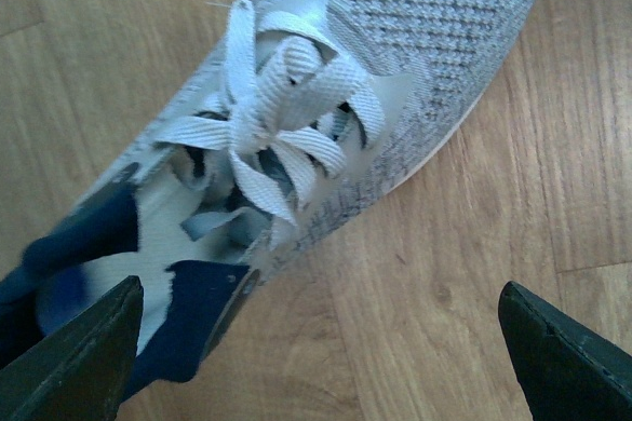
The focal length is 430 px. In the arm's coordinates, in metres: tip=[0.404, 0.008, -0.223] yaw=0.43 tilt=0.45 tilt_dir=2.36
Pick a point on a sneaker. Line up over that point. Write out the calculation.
Sneaker: at (394, 29)
Going straight down, the gripper lands at: (340, 219)
Offset right in the picture ≈ 0.017 m
Offset up in the picture ≈ 0.070 m
Picture right, in the arm's axes = (cos(yaw), sin(yaw)) = (cos(0.43), sin(0.43)) = (0.909, 0.417)
Picture up, in the arm's axes = (-sin(yaw), cos(yaw)) = (-0.417, 0.909)
Move = offset right · picture right + offset up · picture up = 0.017 · (0.909, 0.417) + 0.070 · (-0.417, 0.909) = (-0.014, 0.071) m
New position = tip + move = (0.404, 0.008) + (-0.014, 0.071) = (0.390, 0.079) m
Length of the move = √((-0.014)² + 0.071²) = 0.072 m
Lined up to begin with (within 0.02 m)? 0.072 ≥ 0.02, so no
